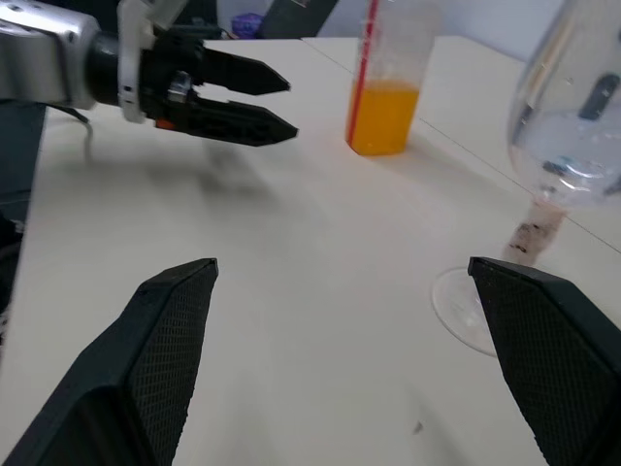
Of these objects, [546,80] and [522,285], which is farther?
[546,80]

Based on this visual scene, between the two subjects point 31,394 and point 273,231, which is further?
point 273,231

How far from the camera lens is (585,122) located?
0.137m

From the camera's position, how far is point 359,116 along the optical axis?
34.6 cm

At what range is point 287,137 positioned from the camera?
0.264m

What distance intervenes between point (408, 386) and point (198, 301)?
0.136 meters

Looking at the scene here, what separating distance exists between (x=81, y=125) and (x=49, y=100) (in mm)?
91

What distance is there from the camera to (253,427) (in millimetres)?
160

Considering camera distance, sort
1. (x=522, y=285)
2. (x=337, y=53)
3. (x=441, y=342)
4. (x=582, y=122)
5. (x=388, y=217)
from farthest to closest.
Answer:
1. (x=337, y=53)
2. (x=388, y=217)
3. (x=441, y=342)
4. (x=582, y=122)
5. (x=522, y=285)

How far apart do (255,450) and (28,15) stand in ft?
0.931

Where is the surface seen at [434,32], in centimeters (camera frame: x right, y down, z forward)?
(10.9, -16.9, 32.2)

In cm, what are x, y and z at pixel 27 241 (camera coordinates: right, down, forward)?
(-17.0, 0.6, 23.1)

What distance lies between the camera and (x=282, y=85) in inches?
12.75

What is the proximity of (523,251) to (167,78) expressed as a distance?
23.4 cm

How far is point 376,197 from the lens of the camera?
1.030 feet

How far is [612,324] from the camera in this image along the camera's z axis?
65 mm

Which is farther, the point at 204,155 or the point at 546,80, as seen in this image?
the point at 204,155

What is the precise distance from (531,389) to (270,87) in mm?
301

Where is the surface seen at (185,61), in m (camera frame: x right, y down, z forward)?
(-0.081, -0.115, 0.256)

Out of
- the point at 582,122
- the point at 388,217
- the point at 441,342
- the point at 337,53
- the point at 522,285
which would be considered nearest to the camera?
the point at 522,285

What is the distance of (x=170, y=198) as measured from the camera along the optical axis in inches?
10.90

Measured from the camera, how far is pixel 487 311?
9.4 cm

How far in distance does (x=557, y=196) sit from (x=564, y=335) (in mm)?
110
